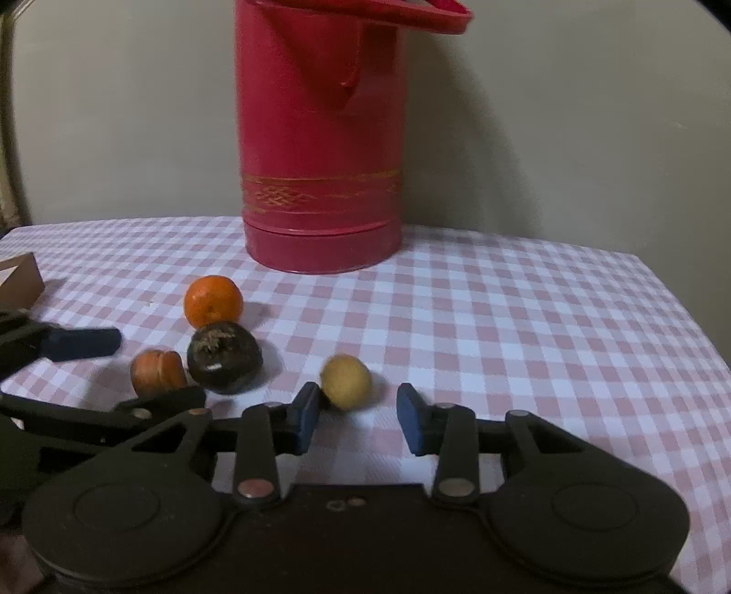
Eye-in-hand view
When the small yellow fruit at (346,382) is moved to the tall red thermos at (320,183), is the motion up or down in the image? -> Up.
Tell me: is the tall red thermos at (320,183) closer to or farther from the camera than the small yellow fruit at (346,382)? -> Farther.
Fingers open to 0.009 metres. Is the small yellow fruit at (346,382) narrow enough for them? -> No.
